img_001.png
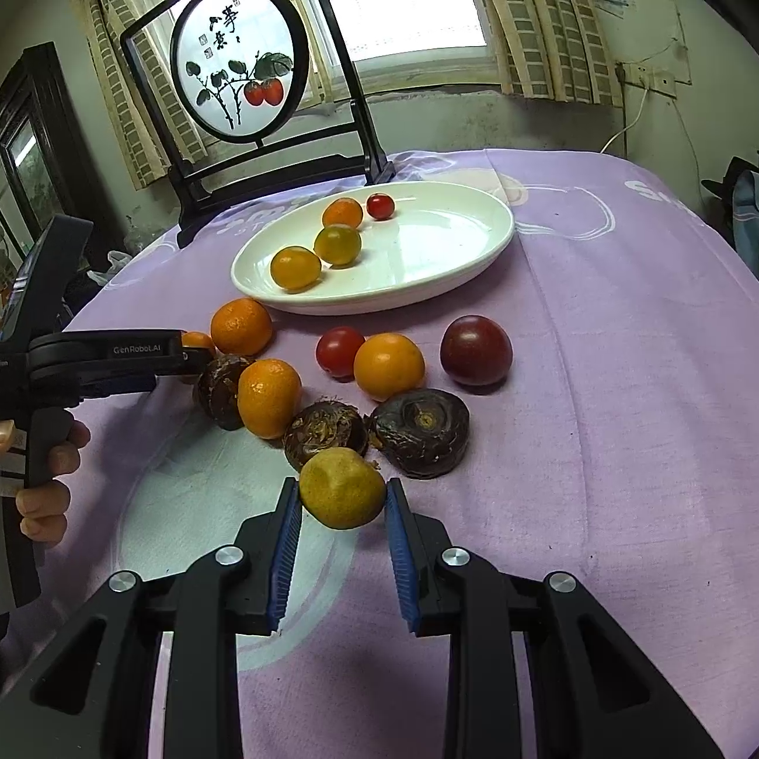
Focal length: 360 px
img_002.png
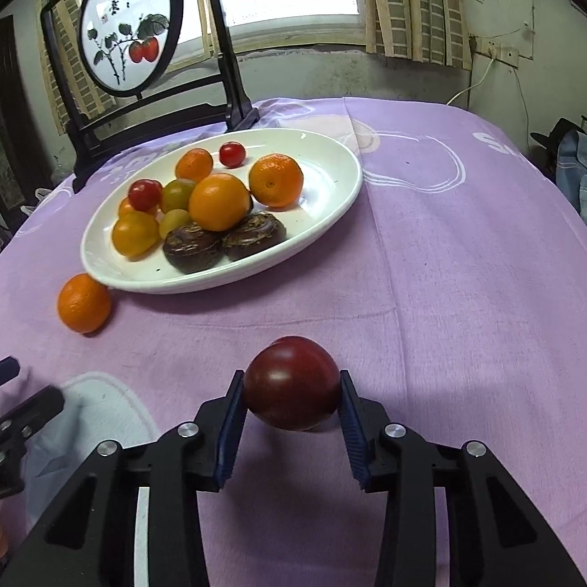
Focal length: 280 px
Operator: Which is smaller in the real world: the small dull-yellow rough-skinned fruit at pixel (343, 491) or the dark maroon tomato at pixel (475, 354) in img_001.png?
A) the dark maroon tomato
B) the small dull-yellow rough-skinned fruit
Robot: B
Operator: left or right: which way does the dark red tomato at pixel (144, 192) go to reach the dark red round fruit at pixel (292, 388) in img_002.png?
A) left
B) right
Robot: B
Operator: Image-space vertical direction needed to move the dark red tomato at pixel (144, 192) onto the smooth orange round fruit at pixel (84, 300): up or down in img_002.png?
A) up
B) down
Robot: B
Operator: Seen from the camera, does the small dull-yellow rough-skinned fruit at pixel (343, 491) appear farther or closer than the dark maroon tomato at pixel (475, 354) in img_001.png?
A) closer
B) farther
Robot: A
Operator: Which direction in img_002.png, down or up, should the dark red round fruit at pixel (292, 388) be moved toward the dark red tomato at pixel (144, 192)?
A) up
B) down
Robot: A
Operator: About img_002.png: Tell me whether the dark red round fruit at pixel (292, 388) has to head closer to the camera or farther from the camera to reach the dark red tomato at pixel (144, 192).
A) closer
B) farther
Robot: B
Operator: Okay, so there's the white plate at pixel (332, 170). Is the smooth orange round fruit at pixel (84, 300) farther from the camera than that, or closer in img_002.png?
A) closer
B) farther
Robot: A
